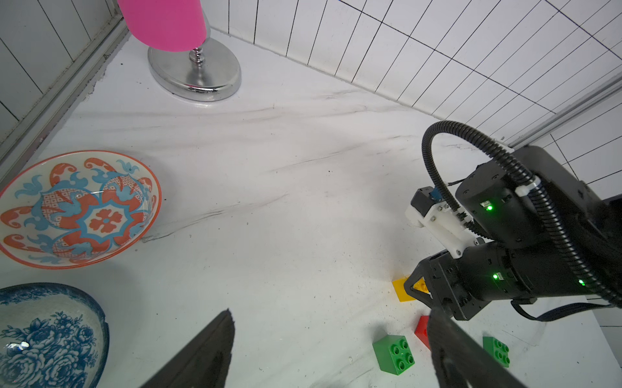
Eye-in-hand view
I want to know how far the spot at pixel 155,91 is from the camera. Answer in inches.
=> Roughly 13.8 inches.
does the spot at pixel 254,340 sit further than 8.1 inches away from the lens
Answer yes or no.
=> Yes.
Compute the depth of the spot at pixel 222,183 in camera coordinates. Answer in inches.
=> Roughly 12.9 inches.
Give me the difference in range between the spot at pixel 386,172 and the spot at pixel 564,262, the first being farther. Answer in inches.
=> Roughly 12.3 inches.
